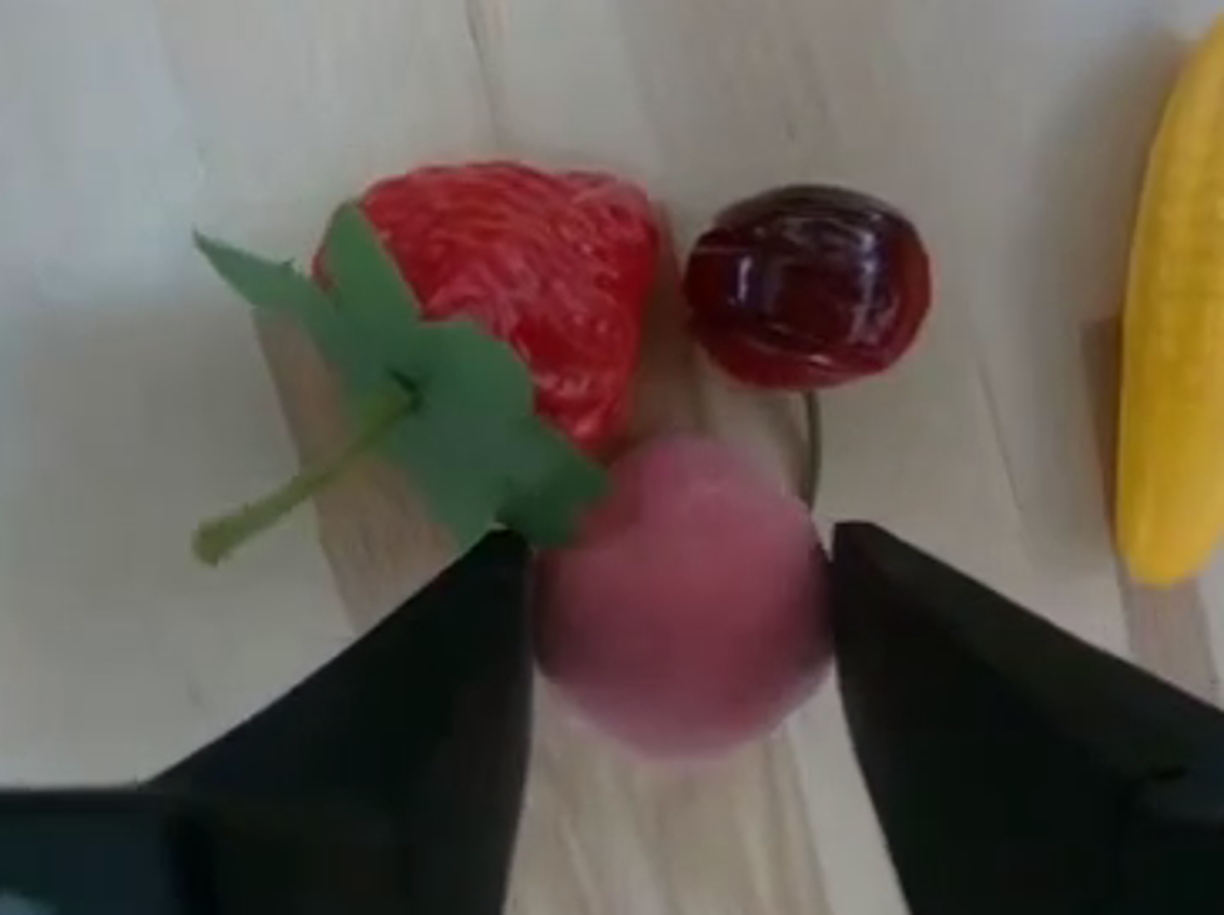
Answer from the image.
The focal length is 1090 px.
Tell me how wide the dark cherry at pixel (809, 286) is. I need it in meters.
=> 0.024
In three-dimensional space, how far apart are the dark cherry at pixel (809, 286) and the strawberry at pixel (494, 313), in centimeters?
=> 3.1
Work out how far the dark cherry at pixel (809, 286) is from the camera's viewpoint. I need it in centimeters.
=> 10.2
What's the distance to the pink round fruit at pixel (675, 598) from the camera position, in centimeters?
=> 9.9
